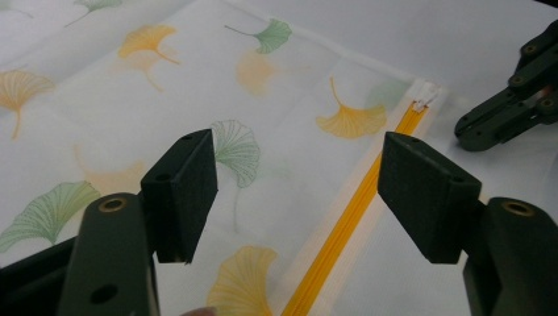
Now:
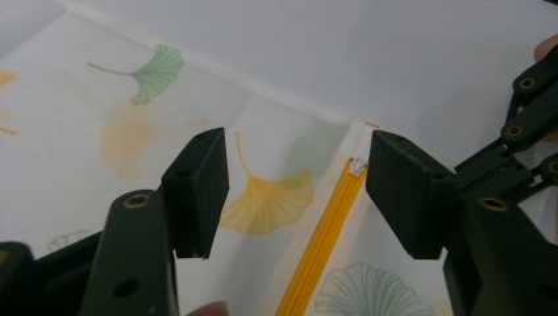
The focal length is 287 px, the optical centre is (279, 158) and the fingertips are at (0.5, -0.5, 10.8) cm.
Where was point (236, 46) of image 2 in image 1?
[328, 25]
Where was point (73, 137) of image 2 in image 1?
[218, 69]
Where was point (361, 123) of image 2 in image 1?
[421, 80]
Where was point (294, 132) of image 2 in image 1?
[371, 82]
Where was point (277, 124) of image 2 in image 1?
[359, 76]
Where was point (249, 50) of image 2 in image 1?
[338, 28]
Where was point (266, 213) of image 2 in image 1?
[353, 127]
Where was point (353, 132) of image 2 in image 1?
[415, 86]
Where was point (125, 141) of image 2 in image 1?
[254, 74]
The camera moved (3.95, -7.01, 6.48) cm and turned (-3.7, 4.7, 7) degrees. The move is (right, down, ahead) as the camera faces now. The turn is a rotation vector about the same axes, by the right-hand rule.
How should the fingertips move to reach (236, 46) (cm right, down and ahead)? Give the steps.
Match in image 1: (328, 25)
Lens distortion: small
Without the rotation = (328, 25) rotated by (3.7, -4.7, -7) degrees = (287, -1)
Parallax in x = 287 - 236 = 51 px
Pixels from centre = 287 - 279 = 8 px
Depth = (focal length * move right - pixels from centre * move ahead) / parallax = (287 * 3.95 - 8 * 6.48) / 51 = (1133.65 - 51.84) / 51 = 1081.81 / 51 = 21.2 cm
Right of the camera = (x - centre x) * depth / focal length = (236 - 279) * 21.2 / 287 = -3.2 cm
Down from the camera = (y - centre y) * depth / focal length = (46 - 158) * 21.2 / 287 = -8.3 cm
Offset = (right, down, depth) - fingertips = (-3.2, -8.3, 21.2) - (0.5, -0.5, 10.8) = (-3.7, -7.8, 10.4) cm
Is that point where the fingertips would close? no
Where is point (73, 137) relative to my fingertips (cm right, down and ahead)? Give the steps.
Match in image 1: (218, 69)
Lens distortion: small
Without the rotation = (218, 69) rotated by (3.7, -4.7, -7) degrees = (179, 56)
Parallax in x = 179 - 73 = 106 px
Pixels from centre = 179 - 279 = -100 px
Depth = (focal length * move right - pixels from centre * move ahead) / parallax = (287 * 3.95 - (-100) * 6.48) / 106 = (1133.65 - (-648)) / 106 = 1781.65 / 106 = 16.8 cm
Right of the camera = (x - centre x) * depth / focal length = (73 - 279) * 16.8 / 287 = -12.1 cm
Down from the camera = (y - centre y) * depth / focal length = (137 - 158) * 16.8 / 287 = -1.2 cm
Offset = (right, down, depth) - fingertips = (-12.1, -1.2, 16.8) - (0.5, -0.5, 10.8) = (-12.6, -0.7, 6.0) cm
Is that point where the fingertips would close? no
